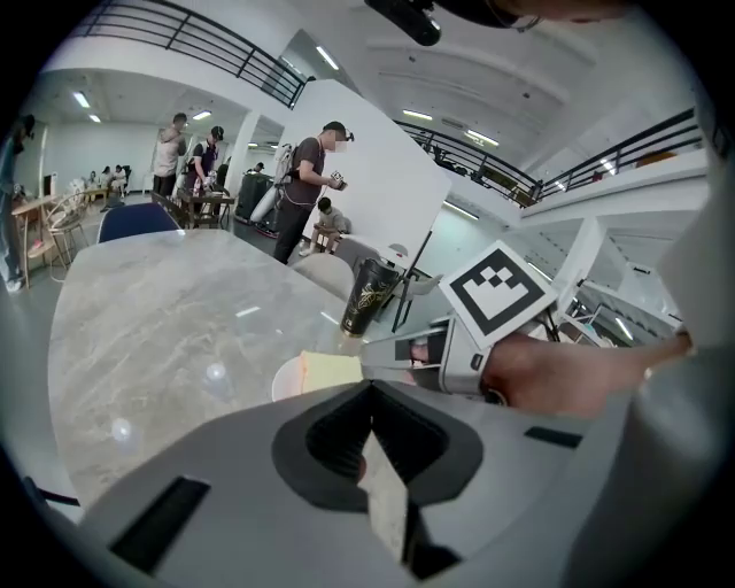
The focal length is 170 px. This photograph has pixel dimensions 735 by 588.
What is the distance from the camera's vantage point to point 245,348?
0.265 meters

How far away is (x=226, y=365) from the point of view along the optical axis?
0.221 m

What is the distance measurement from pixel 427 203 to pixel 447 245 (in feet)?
7.447

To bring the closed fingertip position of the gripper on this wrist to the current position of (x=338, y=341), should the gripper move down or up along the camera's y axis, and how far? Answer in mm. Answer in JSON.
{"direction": "down", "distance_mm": 56}

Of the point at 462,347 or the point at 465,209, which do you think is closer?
the point at 462,347

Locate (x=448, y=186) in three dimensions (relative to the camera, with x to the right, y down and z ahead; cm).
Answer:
(123.2, -168.0, 230.2)

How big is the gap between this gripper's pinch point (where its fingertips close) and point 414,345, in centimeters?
5.8

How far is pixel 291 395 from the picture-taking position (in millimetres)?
228

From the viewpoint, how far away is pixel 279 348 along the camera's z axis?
0.301m

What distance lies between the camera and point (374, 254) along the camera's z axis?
1192mm

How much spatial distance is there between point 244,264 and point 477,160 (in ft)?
16.644

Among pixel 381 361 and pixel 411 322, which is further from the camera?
pixel 411 322

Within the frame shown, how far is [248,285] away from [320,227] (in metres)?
2.454

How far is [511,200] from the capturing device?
10.465 feet

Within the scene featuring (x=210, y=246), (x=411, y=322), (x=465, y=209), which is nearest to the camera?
(x=210, y=246)

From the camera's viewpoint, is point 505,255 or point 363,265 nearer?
point 505,255

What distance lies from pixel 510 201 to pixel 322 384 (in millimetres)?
5159

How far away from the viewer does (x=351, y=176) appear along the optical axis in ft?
8.597

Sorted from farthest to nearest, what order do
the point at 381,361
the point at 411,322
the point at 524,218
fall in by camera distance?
the point at 524,218
the point at 411,322
the point at 381,361

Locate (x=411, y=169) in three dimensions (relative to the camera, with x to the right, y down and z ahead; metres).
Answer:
(0.672, -1.976, 2.344)

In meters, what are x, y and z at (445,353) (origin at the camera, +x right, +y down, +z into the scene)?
(0.057, 0.044, 0.121)

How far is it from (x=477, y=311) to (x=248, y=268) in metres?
0.598

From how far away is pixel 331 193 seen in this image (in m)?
2.823

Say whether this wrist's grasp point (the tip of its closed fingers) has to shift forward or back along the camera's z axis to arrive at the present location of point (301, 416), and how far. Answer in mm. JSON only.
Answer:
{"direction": "back", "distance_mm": 48}

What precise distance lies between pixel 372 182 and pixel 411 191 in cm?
66.1

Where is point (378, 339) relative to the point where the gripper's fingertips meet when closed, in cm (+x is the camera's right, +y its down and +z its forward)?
(1.8, 6.9, 35.4)

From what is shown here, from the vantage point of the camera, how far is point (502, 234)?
12.777 feet
